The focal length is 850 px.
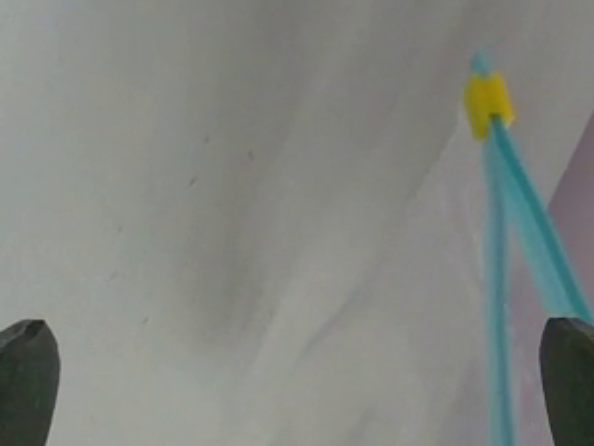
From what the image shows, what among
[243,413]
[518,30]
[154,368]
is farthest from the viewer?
[518,30]

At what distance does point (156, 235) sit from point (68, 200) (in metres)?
0.06

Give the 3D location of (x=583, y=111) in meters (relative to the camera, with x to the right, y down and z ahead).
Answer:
(0.289, -0.112, 0.856)

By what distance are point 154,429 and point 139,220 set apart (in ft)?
0.39

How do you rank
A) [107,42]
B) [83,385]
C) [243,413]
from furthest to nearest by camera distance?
[243,413] > [83,385] > [107,42]

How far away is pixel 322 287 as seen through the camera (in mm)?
491

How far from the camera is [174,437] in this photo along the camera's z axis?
16.28 inches

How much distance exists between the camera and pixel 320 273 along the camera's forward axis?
1.575ft

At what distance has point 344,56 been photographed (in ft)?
1.35

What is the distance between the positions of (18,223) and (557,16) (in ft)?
1.69

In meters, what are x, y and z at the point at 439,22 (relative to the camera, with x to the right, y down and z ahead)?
(0.081, -0.114, 0.486)

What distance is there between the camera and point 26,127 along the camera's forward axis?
0.26 metres

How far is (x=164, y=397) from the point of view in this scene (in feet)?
1.29

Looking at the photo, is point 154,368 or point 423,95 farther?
point 423,95

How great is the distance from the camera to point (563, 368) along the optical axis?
13.6 cm

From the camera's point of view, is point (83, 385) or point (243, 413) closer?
point (83, 385)

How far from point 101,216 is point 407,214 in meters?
0.28

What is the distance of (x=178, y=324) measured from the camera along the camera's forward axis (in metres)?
0.38

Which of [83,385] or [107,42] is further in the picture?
[83,385]

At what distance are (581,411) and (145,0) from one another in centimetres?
20.9

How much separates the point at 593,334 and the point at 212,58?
226 millimetres

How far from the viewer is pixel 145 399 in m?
0.38

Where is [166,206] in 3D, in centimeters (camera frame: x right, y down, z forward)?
(-5.1, -0.6, 33.6)
